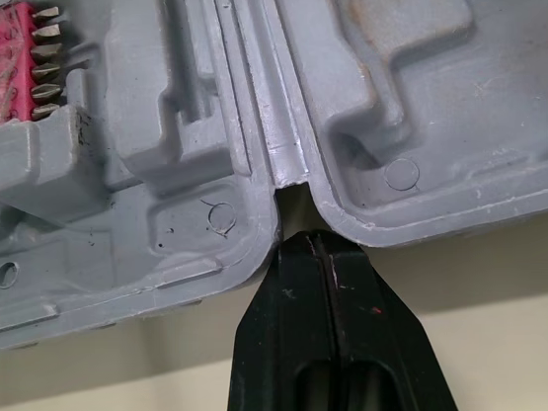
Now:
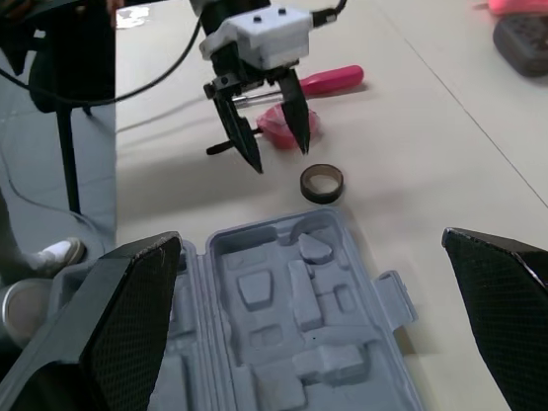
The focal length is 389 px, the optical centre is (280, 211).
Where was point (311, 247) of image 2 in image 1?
out of view
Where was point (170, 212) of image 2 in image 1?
out of view
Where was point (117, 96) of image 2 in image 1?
out of view
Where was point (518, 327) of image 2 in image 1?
on the gripper
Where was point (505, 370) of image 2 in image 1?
on the gripper
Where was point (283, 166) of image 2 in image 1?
out of view
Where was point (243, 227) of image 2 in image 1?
out of view
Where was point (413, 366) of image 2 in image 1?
out of view
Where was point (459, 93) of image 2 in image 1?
out of view
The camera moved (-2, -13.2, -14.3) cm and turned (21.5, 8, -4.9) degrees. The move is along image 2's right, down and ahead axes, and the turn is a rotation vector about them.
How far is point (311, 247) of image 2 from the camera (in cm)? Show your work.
In image 1: out of view, so can't triangulate
Depth ~ 32.8 cm
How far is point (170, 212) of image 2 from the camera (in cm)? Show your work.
In image 1: out of view, so can't triangulate
Depth ~ 37.3 cm
